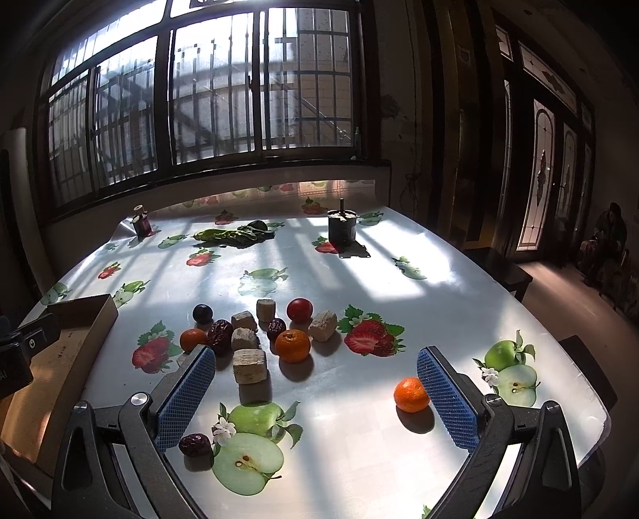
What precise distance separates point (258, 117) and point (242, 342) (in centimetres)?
139.4

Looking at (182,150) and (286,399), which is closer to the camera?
(286,399)

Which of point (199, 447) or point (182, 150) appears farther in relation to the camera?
point (182, 150)

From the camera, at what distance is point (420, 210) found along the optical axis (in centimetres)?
144.5

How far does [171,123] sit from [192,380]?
1658 mm

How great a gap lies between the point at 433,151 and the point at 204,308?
1.472 metres

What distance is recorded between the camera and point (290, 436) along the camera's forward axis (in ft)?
0.551

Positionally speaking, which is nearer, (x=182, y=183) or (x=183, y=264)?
(x=183, y=264)

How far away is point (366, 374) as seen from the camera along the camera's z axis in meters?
0.222

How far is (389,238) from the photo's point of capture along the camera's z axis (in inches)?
19.85

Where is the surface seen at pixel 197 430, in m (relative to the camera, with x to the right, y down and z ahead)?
(-0.103, 0.135, 0.165)

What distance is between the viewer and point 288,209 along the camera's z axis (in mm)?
710

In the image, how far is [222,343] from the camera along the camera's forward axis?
0.789 feet

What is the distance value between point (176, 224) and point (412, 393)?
77.6 cm

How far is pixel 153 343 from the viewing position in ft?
0.834

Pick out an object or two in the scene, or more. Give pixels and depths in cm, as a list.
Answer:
- tablecloth [399, 288]: 35.0 cm
- dark plum [203, 313]: 28.6 cm
- dark jar [143, 224]: 62.1 cm
- lone date [195, 444]: 14.4 cm
- red cherry tomato [300, 310]: 28.3 cm
- black cup [342, 232]: 47.9 cm

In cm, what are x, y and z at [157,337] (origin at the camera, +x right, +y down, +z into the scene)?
(-20.6, 8.0, 26.4)

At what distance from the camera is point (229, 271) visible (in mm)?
409
